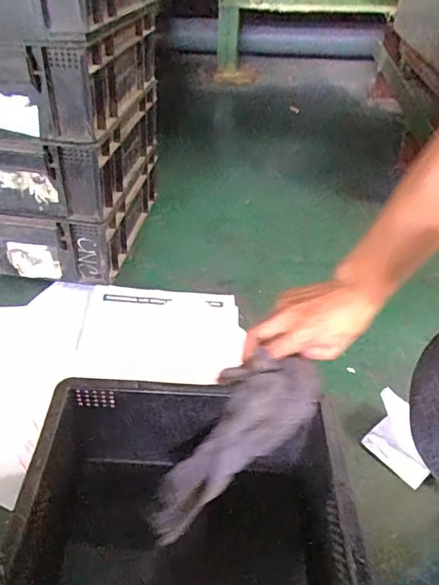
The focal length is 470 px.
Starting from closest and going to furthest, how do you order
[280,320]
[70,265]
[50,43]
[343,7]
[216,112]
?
[280,320] → [50,43] → [70,265] → [216,112] → [343,7]

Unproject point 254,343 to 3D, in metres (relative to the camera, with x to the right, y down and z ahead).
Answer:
(0.032, 0.049, 0.441)

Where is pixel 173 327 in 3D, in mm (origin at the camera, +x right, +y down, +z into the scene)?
(-68, 53, 684)

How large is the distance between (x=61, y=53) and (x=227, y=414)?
0.43 m

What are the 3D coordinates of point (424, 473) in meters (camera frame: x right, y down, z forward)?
(0.213, 0.190, 0.501)

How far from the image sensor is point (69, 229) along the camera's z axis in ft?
2.17

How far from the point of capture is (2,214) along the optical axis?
661 millimetres

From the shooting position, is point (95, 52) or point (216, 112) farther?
point (216, 112)

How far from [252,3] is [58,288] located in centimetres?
158.4

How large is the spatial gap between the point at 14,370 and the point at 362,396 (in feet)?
1.48

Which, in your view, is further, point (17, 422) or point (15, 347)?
point (15, 347)

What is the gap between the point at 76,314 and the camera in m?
0.71

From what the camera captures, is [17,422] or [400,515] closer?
[400,515]

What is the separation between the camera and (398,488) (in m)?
0.50

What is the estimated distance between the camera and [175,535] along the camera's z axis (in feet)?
1.25

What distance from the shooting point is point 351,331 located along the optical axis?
1.421ft

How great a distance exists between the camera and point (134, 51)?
0.74 metres

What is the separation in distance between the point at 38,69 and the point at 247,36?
164.2cm

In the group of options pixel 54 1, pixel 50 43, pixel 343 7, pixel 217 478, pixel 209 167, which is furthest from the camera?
pixel 343 7

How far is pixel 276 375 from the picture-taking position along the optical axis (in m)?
0.41

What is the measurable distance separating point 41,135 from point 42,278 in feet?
0.77

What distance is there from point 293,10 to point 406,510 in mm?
1873

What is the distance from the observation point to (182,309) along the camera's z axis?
27.80 inches
